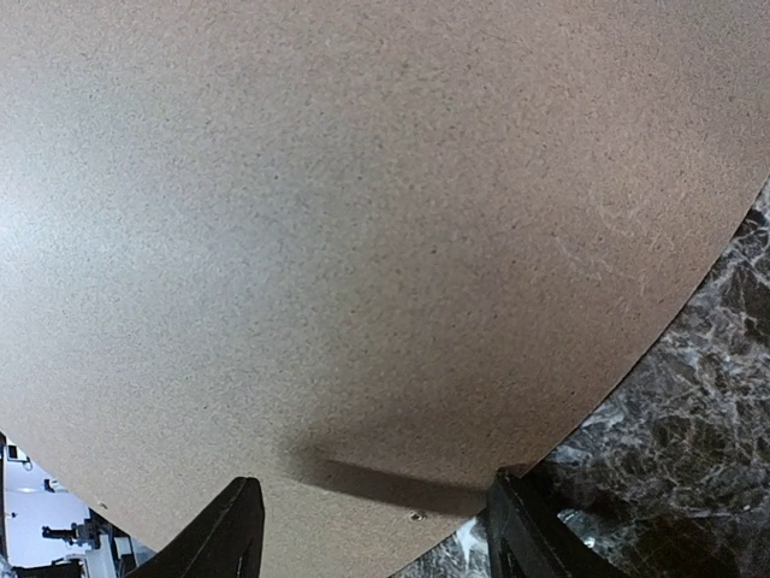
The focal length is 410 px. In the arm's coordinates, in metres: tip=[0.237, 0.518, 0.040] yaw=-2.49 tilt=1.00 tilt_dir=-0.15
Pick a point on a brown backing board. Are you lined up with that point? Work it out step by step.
Brown backing board: at (380, 235)
Where the gripper would land if lowered vertically: (410, 489)
Error right in the image ~ 0.015 m (measured in the arm's xy plane; from this camera angle, the point appears left of the landing spot)
Error up in the image ~ 0.060 m
Image right, in the arm's axes = (cos(yaw), sin(yaw)) = (cos(-2.49), sin(-2.49)) = (-0.795, -0.606)
Image up, in the arm's axes = (-sin(yaw), cos(yaw)) = (0.606, -0.795)
Move = error right * image right + error up * image up = 0.015 * (-0.795, -0.606) + 0.060 * (0.606, -0.795) = (0.024, -0.057) m
New position = tip + move = (0.237, 0.518) + (0.024, -0.057) = (0.261, 0.461) m
Distance to move = sqrt(0.024**2 + (-0.057)**2) = 0.062 m
Lined up (within 0.02 m)? 0.062 >= 0.02, so no
